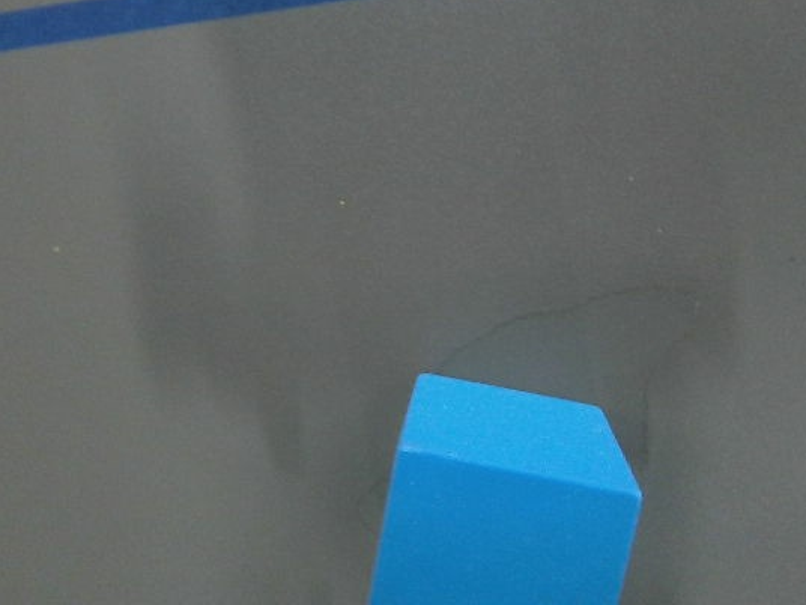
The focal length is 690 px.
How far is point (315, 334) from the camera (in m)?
0.190
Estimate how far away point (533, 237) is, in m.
0.183
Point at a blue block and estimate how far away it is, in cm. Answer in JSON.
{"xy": [516, 498], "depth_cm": 13.0}
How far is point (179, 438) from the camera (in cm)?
19.6
